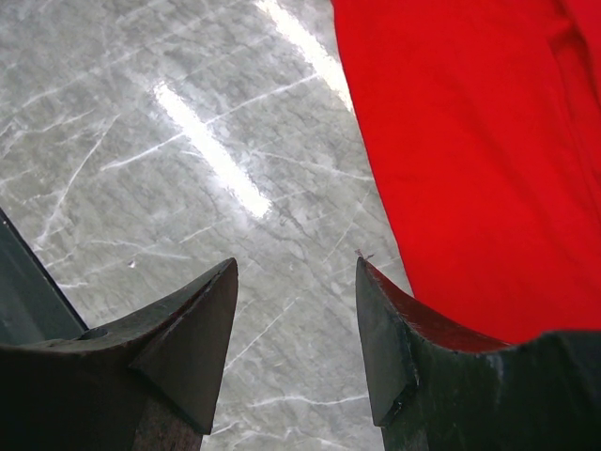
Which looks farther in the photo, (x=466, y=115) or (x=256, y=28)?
(x=256, y=28)

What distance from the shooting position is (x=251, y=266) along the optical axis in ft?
0.92

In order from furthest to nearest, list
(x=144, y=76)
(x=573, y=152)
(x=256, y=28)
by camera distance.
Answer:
(x=144, y=76), (x=256, y=28), (x=573, y=152)

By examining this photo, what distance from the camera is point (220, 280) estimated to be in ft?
0.40

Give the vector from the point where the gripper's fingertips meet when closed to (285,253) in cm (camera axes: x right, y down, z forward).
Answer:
(-1.1, 0.3, 12.3)

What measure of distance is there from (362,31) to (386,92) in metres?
0.04

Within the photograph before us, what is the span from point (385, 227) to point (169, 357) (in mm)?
197

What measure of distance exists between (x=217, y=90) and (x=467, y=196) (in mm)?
194

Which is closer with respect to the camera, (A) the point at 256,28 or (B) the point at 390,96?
(B) the point at 390,96

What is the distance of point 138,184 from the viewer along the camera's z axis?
298mm

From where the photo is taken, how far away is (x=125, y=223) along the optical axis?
303 mm

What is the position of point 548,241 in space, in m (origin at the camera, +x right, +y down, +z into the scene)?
(0.150, 0.011, 0.227)

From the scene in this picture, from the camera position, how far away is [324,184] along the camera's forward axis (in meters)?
0.26

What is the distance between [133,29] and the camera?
29.1 centimetres

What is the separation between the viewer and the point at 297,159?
26.7 cm

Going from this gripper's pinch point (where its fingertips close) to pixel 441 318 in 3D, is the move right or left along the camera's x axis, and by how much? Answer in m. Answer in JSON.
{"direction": "right", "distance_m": 0.038}

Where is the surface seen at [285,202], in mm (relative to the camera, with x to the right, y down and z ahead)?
(-16, -16, 270)

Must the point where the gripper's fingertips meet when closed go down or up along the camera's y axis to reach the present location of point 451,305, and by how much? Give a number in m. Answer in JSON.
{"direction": "down", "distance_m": 0.036}

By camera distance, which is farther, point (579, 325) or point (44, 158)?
point (44, 158)

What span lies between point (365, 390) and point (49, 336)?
279mm

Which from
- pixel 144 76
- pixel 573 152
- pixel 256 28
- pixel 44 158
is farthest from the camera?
pixel 44 158

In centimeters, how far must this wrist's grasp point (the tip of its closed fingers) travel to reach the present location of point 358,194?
12.3

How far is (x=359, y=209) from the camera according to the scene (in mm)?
258

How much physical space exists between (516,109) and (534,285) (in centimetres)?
11.0

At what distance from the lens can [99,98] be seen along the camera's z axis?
0.30 m

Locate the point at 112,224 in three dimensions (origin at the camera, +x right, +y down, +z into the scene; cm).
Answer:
(-16.3, 0.0, 30.6)

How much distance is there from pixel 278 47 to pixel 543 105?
0.584 feet
